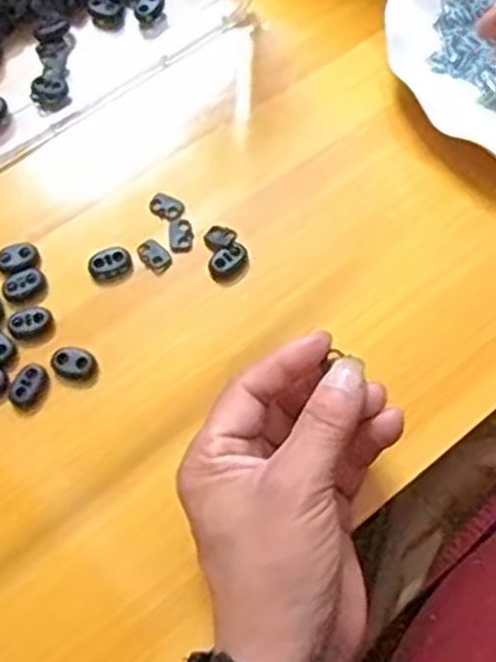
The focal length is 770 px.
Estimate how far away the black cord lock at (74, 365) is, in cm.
38.4
